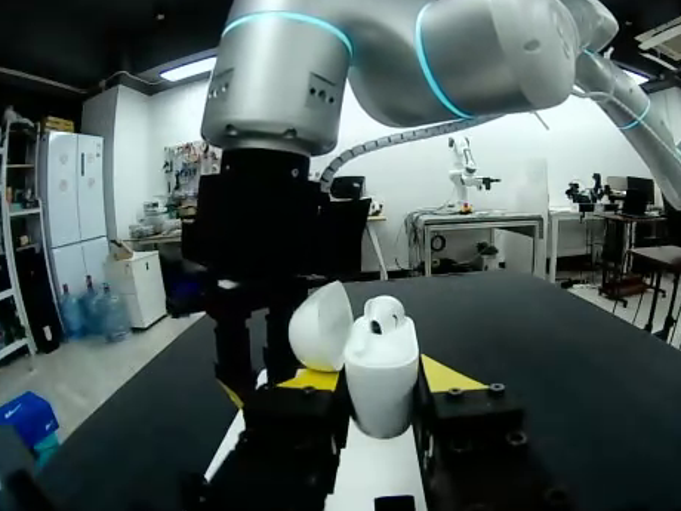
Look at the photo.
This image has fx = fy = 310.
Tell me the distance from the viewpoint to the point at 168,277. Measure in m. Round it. 2.8
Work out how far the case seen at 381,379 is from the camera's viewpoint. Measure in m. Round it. 0.1
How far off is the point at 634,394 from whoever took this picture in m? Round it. 0.2
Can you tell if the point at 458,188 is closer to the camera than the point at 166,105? yes
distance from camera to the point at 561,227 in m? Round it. 2.9
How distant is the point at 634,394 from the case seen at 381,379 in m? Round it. 0.3
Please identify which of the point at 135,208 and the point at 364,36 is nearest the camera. point at 364,36
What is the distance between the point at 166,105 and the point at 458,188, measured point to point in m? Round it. 3.5
